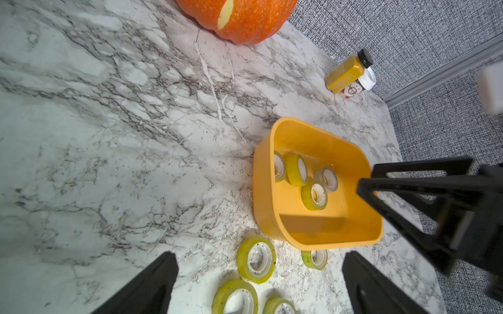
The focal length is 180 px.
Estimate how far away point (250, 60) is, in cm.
32.4
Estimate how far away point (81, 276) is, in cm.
13.9
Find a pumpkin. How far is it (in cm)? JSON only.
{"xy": [243, 21], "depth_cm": 24.4}
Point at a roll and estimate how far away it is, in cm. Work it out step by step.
Location: (255, 259)
Edge pixels: (237, 256), (275, 263)
Span in the image = sqrt((275 - 237)^2 + (263 - 256)^2) = 39 px
Actual span: about 4.8 cm
Distance = focal length * actual span / span in the image = 180 * 4.8 / 39 = 22.2 cm
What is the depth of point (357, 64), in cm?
39.5
